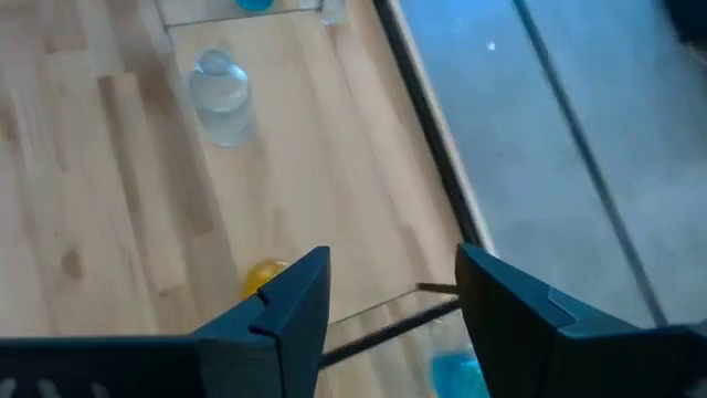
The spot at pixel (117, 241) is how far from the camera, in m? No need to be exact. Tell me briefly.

From the viewpoint of this photo, the spot at pixel (117, 241) is 0.41m away.

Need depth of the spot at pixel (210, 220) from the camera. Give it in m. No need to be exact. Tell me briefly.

The distance between the lens and the spot at pixel (210, 220) is 0.44m.

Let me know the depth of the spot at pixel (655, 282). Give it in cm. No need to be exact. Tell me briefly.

Looking through the camera, the spot at pixel (655, 282) is about 172cm away.

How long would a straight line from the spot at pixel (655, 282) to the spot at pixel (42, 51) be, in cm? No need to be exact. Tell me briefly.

Between the spot at pixel (655, 282) and the spot at pixel (42, 51), the distance is 230cm.

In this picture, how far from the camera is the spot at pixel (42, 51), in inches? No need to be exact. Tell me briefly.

The spot at pixel (42, 51) appears at a camera distance of 17in.

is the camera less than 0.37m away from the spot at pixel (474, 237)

No.

